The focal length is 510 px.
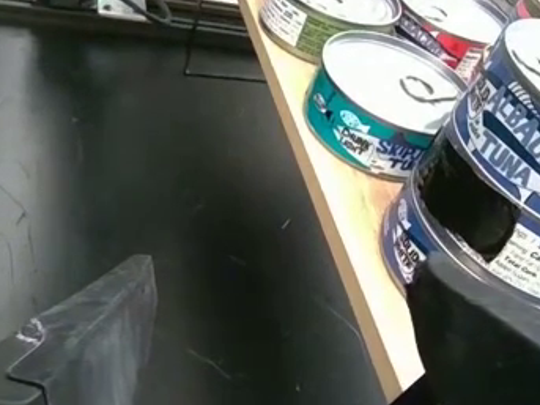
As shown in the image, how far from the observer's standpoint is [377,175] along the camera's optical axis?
0.254 m

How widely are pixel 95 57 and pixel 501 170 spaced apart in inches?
17.28

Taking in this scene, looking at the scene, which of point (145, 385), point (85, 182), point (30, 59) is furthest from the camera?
point (30, 59)

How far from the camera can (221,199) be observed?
419 millimetres

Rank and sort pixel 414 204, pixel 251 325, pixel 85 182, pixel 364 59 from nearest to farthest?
pixel 414 204 < pixel 364 59 < pixel 251 325 < pixel 85 182

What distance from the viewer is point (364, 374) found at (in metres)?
0.350

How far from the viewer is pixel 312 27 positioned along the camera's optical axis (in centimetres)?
29.7

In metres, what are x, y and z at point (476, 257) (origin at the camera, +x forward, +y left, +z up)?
(0.177, -0.069, -0.019)

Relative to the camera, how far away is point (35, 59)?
0.471 meters

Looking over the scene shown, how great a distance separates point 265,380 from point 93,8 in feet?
1.335

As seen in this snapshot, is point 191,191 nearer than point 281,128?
Yes

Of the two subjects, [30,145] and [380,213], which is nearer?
[380,213]

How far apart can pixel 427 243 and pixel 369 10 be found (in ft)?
0.595

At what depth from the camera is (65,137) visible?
413 millimetres

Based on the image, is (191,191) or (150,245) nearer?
(150,245)

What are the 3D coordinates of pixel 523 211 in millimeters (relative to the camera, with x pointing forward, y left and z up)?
(161, -78, -3)

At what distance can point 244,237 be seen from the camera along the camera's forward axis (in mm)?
399

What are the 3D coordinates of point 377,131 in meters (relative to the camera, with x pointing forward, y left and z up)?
(0.239, -0.049, 0.033)

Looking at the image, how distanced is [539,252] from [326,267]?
245mm

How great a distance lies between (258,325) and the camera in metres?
0.351

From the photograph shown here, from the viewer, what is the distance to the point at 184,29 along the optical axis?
1.793ft

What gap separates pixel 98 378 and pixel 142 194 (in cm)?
33.5

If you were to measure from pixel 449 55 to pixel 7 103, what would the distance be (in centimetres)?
35.0
